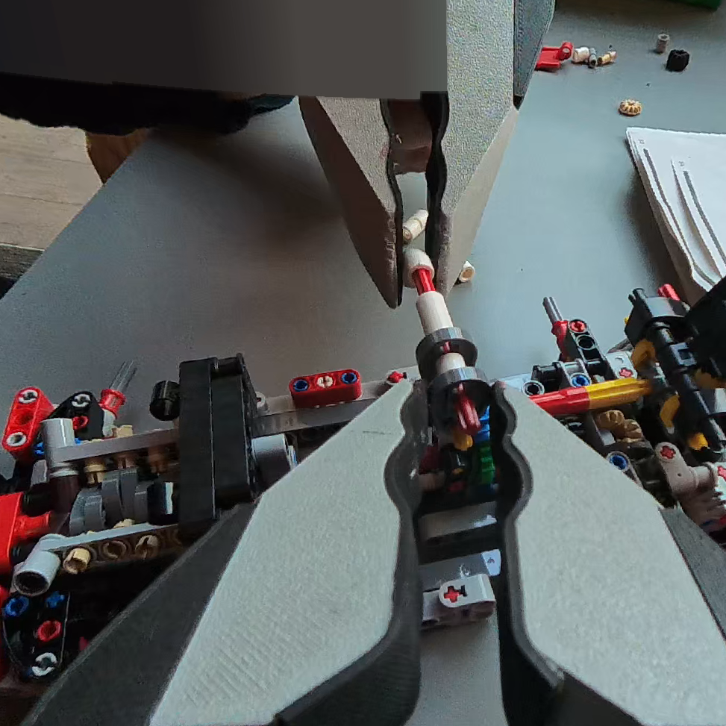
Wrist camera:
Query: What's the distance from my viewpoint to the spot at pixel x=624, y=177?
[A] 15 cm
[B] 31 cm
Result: [B] 31 cm
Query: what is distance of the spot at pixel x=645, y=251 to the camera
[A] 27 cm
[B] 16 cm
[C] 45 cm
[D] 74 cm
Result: [A] 27 cm
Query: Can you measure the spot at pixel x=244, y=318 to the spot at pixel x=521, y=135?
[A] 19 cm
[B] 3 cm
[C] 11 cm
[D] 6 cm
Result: [A] 19 cm
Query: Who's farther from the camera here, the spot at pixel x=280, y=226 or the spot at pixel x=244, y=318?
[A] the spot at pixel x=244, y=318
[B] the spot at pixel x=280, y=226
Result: [B] the spot at pixel x=280, y=226
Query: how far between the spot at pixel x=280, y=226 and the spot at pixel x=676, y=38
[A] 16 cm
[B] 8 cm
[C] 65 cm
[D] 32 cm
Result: [D] 32 cm
